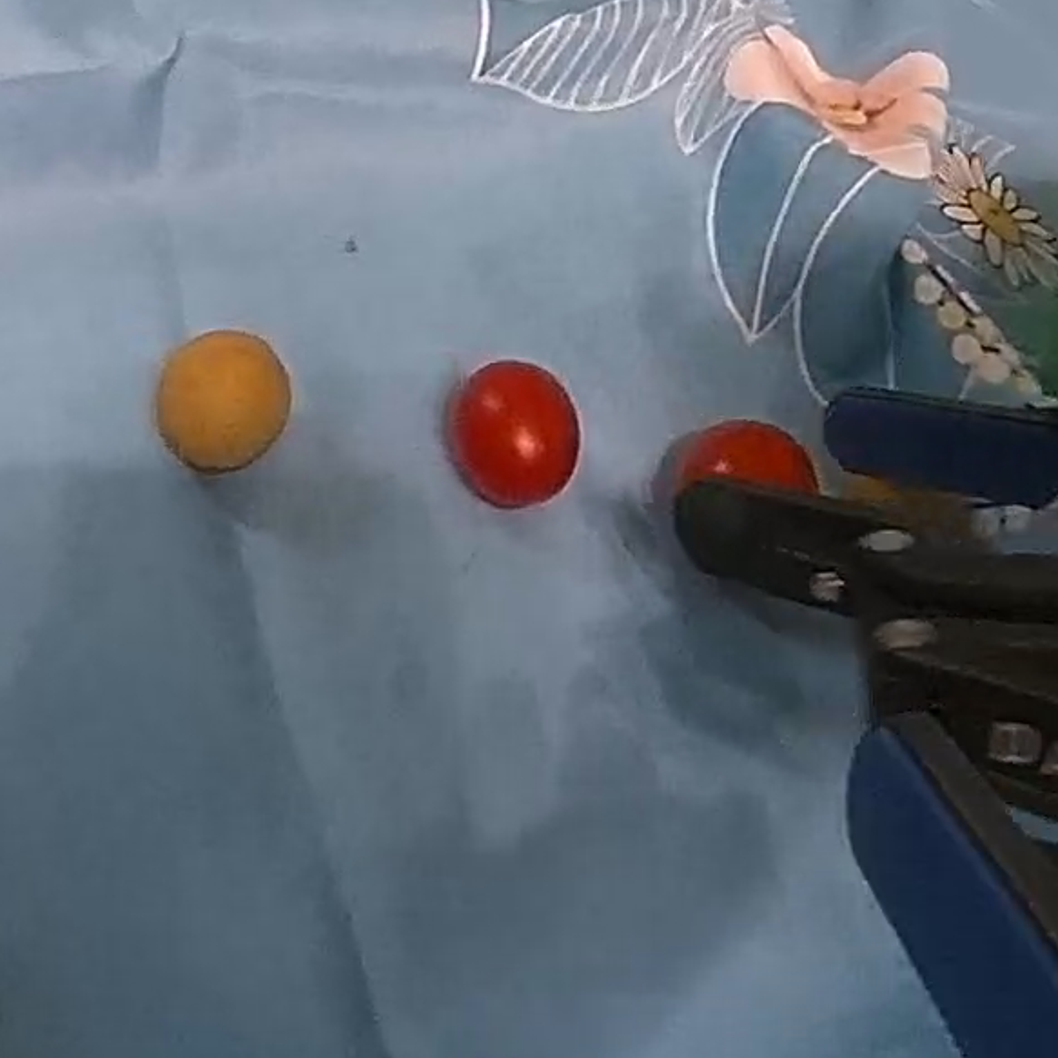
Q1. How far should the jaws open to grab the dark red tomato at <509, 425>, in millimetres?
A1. ~26 millimetres

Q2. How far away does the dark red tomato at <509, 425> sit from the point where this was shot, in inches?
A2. ~8.5 inches

